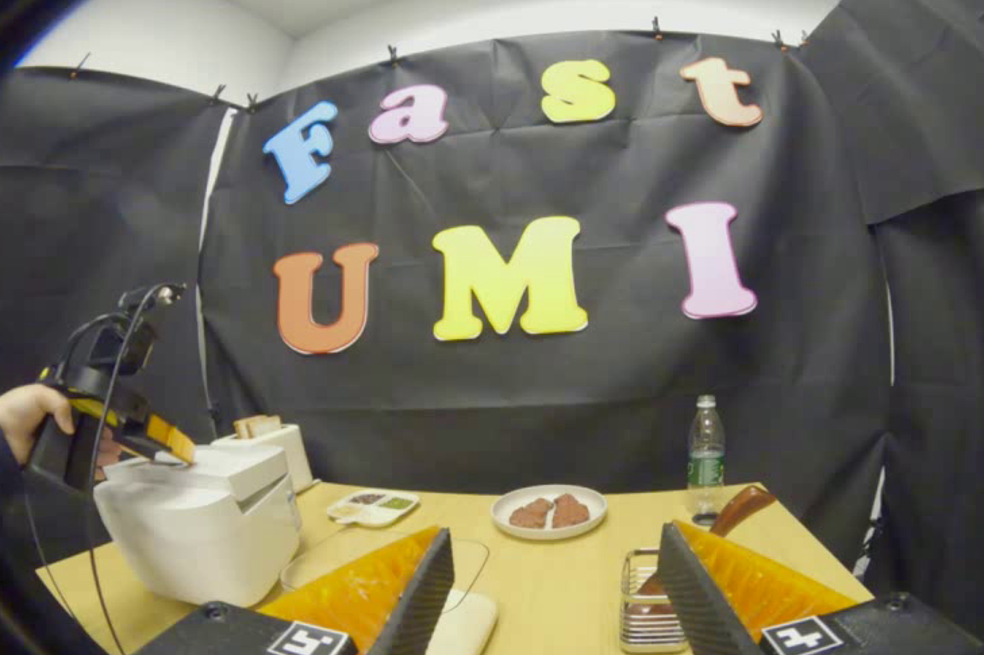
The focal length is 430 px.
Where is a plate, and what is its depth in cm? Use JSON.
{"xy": [552, 490], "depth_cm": 80.7}
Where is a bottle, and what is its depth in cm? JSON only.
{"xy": [708, 426], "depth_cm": 68.0}
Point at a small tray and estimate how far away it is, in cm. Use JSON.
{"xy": [372, 507], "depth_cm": 75.3}
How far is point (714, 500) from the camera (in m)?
0.684
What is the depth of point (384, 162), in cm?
98.0
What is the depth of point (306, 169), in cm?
95.6
